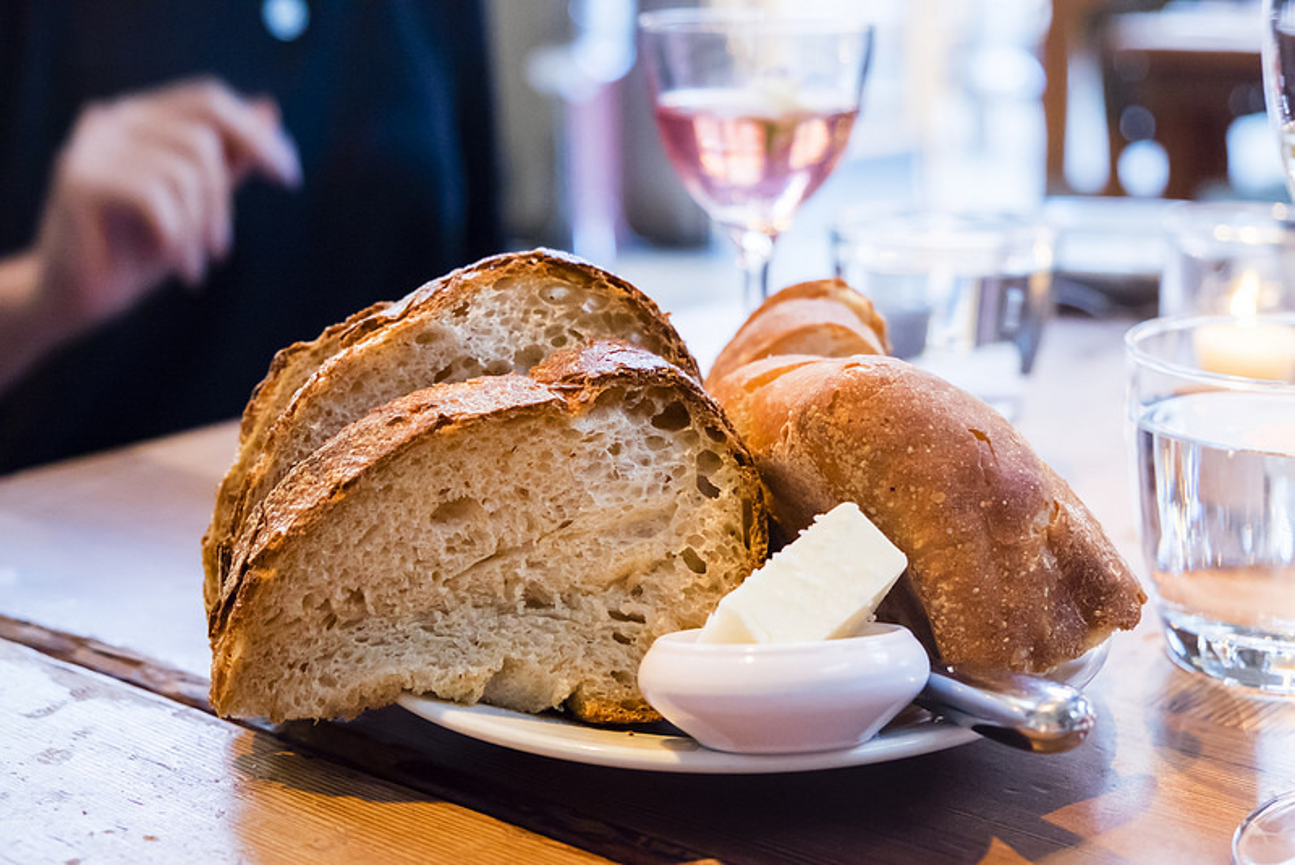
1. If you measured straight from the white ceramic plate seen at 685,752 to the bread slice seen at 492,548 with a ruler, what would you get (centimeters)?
approximately 7.4 cm
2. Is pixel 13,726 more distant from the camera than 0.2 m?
yes
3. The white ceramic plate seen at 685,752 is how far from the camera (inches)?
approximately 17.2 in
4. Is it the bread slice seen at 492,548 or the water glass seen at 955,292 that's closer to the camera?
the bread slice
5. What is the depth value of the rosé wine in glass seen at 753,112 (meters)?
approximately 0.733 m
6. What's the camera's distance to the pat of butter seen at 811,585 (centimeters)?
approximately 44.1 cm
